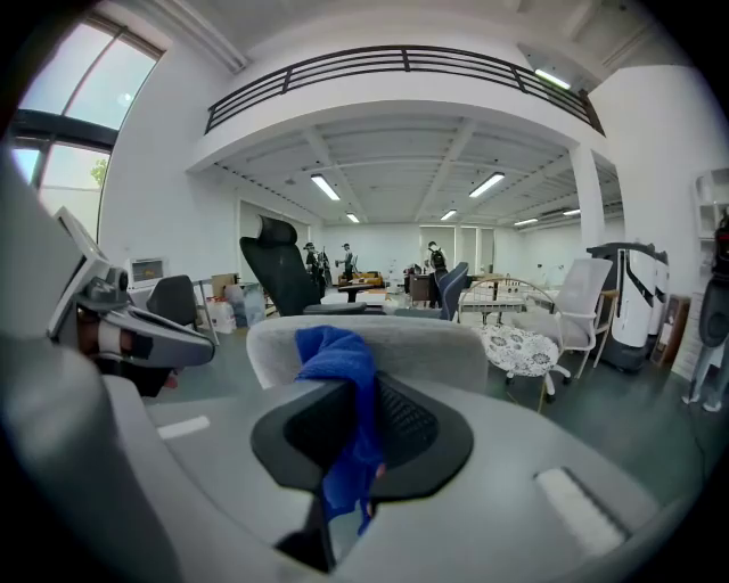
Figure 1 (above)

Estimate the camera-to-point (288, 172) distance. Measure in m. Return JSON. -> {"estimate_m": 2.74}
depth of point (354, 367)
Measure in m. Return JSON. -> {"estimate_m": 0.09}
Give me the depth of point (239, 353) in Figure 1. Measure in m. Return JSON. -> {"estimate_m": 1.46}
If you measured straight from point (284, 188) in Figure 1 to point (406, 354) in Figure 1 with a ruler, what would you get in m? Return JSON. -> {"estimate_m": 4.49}
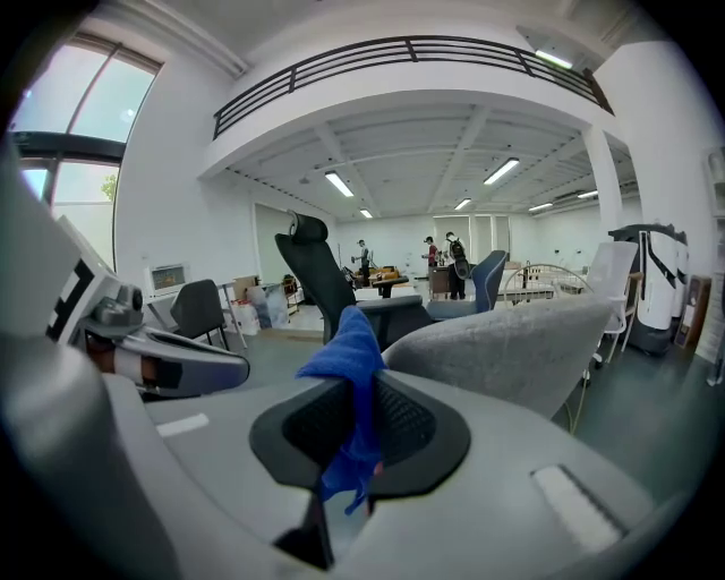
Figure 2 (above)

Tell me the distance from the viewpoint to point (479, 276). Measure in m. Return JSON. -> {"estimate_m": 1.06}
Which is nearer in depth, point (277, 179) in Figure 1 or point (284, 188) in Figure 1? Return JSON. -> {"estimate": "point (277, 179) in Figure 1"}
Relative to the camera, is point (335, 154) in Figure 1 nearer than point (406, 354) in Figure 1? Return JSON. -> {"estimate": false}
